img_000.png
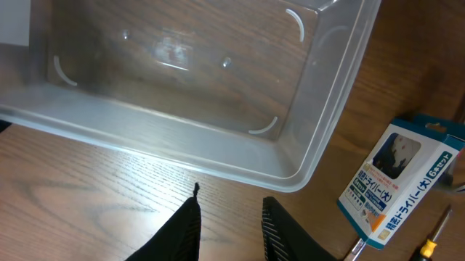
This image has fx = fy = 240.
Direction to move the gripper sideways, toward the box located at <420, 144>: right.
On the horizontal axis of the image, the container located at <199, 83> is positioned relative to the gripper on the left.
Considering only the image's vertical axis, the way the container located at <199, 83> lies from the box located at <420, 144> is up.
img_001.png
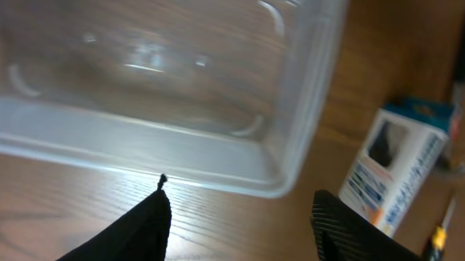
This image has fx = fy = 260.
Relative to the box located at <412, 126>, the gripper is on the left.
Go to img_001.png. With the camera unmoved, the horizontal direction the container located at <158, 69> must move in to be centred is right.
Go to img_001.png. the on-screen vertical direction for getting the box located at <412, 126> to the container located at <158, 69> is up
